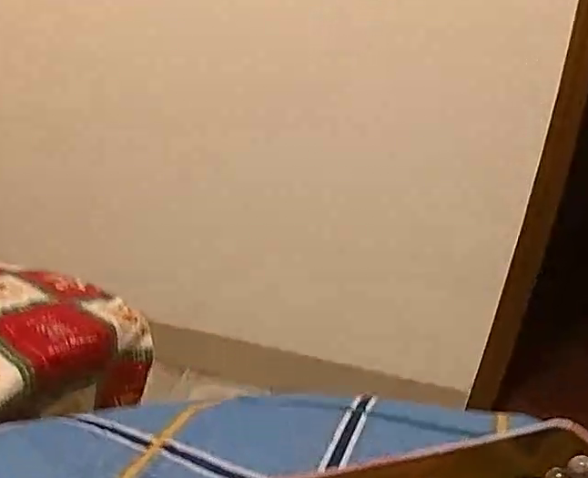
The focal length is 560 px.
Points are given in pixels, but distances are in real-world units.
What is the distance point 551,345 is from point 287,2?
4.986 ft

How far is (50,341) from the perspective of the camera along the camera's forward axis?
1.276 ft

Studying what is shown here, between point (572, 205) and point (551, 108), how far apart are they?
172.7 cm

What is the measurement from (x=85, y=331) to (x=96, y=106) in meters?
1.025

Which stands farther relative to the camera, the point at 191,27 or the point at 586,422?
the point at 586,422

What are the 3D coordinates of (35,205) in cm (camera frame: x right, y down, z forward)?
(-70.3, -12.7, 142.3)

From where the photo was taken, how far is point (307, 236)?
4.245 ft

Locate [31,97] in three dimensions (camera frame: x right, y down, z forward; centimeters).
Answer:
(-68.8, -40.6, 134.0)

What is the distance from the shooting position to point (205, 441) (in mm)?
254

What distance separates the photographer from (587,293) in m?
2.605

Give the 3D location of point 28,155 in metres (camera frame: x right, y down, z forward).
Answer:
(-0.709, -0.260, 1.386)

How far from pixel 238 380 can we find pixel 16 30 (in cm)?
113.7

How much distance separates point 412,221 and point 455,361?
0.369 metres

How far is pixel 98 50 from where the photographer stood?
1270mm

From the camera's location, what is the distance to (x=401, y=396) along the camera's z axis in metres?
1.358

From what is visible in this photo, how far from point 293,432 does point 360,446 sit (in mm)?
35

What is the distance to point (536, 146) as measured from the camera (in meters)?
1.121

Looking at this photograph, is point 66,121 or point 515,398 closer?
point 66,121

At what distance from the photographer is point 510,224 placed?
3.876 ft

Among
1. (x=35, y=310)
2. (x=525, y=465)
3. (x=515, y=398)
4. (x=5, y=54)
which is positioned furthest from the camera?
(x=515, y=398)

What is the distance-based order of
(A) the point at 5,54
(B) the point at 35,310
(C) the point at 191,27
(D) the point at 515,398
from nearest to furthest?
(B) the point at 35,310 → (C) the point at 191,27 → (A) the point at 5,54 → (D) the point at 515,398

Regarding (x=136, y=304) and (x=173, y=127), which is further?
(x=136, y=304)

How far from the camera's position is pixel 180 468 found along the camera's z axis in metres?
0.233
